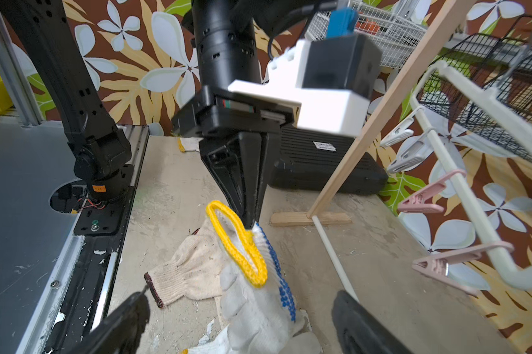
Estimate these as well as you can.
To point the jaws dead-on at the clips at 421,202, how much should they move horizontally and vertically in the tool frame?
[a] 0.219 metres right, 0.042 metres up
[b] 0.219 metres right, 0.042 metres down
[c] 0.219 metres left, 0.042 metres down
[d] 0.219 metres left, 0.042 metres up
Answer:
b
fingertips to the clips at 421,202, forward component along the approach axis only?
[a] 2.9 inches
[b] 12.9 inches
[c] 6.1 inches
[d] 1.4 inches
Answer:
c
